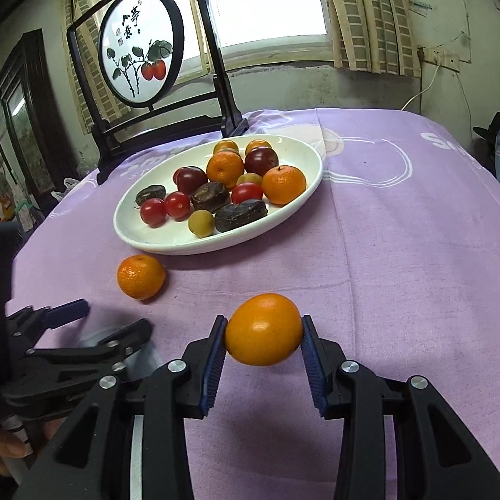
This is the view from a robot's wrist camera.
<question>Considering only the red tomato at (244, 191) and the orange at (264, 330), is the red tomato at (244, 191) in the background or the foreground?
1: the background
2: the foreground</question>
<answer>1</answer>
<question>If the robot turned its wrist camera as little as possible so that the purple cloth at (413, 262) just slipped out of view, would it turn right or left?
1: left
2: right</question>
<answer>1</answer>
